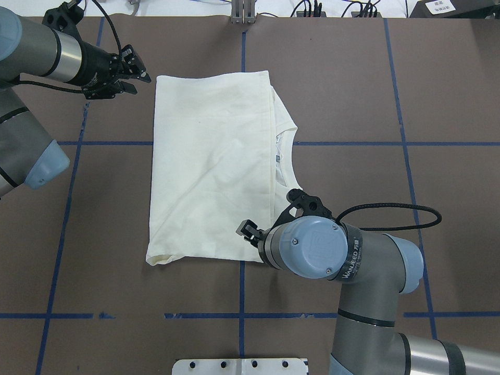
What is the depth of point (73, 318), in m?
0.756
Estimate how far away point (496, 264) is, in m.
0.799
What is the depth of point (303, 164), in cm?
88.5
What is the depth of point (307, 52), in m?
0.999
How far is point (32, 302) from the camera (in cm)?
76.1
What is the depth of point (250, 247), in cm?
80.5
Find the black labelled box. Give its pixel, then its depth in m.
(425, 9), 1.118 m
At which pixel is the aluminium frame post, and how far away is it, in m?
(242, 11), 0.991 m
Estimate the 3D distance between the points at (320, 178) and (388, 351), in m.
0.467
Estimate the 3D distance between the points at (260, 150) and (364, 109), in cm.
29.7
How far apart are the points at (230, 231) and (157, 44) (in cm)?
57.7
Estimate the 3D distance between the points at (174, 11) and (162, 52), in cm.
28.5
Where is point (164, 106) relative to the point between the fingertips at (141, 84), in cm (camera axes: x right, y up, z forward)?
1.3, -1.3, 15.2
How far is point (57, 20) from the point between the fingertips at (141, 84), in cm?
19.2
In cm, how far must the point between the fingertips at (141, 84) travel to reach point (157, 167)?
19.5
